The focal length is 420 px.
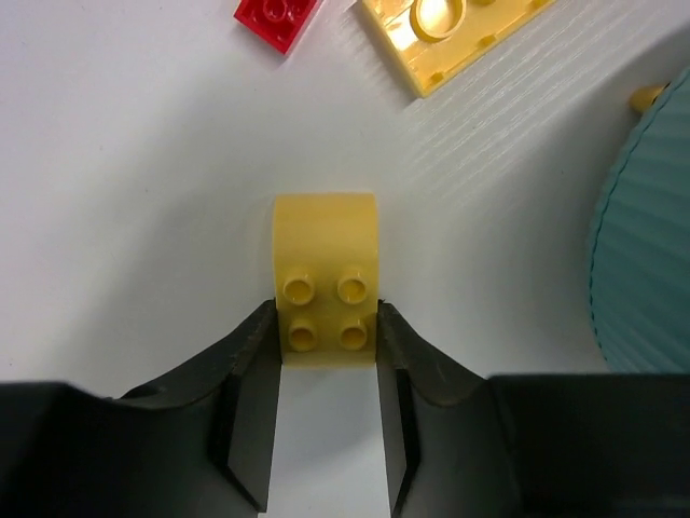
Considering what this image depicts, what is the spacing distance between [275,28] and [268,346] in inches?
3.41

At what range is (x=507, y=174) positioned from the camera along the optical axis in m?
0.136

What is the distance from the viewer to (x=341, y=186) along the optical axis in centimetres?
13.5

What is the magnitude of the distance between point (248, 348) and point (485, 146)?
93 mm

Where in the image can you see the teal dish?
(647,237)

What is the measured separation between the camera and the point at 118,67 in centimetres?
12.1

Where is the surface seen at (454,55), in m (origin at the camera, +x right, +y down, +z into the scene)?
(0.029, -0.057, 0.117)

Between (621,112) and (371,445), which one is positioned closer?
(621,112)

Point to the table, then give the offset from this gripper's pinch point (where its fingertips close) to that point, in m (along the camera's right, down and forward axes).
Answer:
[129,216], offset (-0.064, -0.032, -0.013)

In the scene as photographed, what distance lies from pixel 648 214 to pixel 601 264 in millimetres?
21

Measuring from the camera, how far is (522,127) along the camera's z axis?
0.428 ft

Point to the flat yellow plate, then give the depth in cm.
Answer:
(453, 32), 11.4 cm

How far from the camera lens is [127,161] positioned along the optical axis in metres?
0.130

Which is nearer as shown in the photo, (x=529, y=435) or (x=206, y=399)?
(x=529, y=435)

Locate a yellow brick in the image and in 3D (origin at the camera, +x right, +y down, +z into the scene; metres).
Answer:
[325, 270], at (-0.007, 0.003, 0.126)

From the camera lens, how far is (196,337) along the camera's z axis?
15.3 cm

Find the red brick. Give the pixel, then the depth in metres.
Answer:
(278, 19), 0.112 metres

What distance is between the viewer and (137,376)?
6.23 inches

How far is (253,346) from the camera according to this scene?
0.101 m

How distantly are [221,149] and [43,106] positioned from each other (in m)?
0.053

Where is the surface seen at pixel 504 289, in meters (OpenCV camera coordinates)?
(0.055, 0.011, 0.150)
